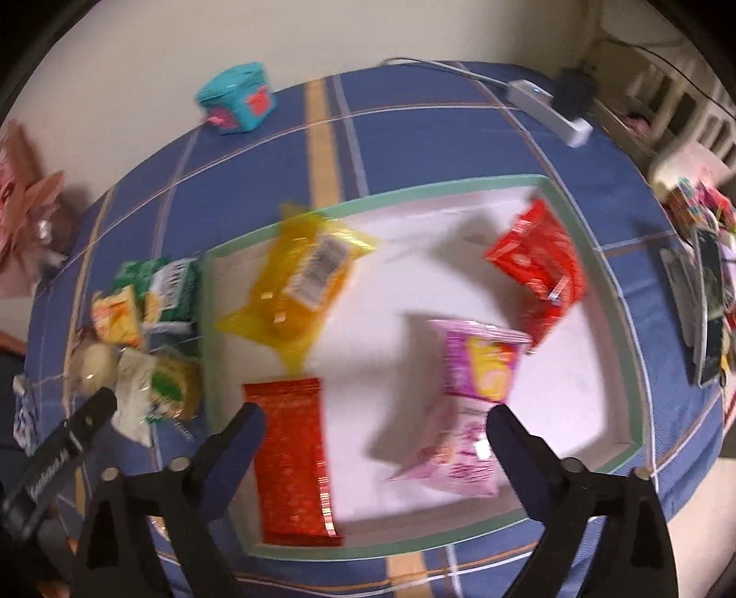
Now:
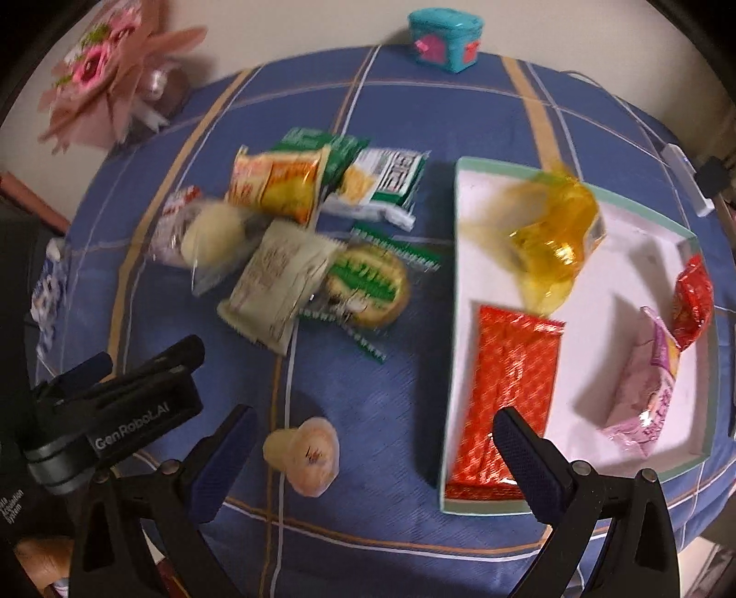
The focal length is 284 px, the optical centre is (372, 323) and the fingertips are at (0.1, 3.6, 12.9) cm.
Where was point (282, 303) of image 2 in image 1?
[134, 414]
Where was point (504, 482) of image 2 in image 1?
[314, 532]
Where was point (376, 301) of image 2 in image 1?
[173, 403]
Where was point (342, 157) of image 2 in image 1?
[146, 283]
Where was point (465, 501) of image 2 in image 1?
[288, 547]
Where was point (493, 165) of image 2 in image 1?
[239, 241]
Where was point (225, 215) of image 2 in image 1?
[98, 351]
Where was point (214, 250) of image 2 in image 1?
[99, 380]
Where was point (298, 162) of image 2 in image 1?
[119, 302]
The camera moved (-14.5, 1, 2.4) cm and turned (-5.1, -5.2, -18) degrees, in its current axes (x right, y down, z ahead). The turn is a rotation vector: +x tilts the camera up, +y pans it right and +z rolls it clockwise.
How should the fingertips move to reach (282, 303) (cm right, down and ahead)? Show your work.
In image 1: (134, 414)
Lens distortion: too large to triangulate
Depth by eye: about 16.9 cm
Right of the camera: about -5.6 cm
Down from the camera: about -1.2 cm
Offset = (right, down, depth) - fingertips = (-5.6, -1.2, 16.9) - (0.1, 3.6, 12.9) = (-5.7, -4.8, 4.0) cm
Between the fingers? no
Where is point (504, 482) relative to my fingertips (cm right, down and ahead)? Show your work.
In image 1: (314, 532)
Lens distortion: too large to triangulate
Depth by eye: about 13.6 cm
Right of the camera: about 7.8 cm
Down from the camera: about 9.4 cm
Offset = (right, down, depth) - fingertips = (7.8, 9.4, 13.6) - (0.1, 3.6, 12.9) = (7.7, 5.8, 0.7) cm
Between the fingers? no
